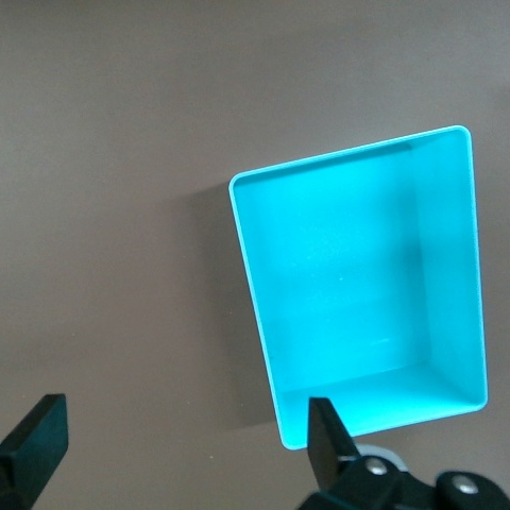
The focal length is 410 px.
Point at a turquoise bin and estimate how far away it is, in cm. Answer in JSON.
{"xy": [358, 238], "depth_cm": 51.8}
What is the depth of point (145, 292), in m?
0.525
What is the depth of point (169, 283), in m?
0.524
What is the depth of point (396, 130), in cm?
49.0
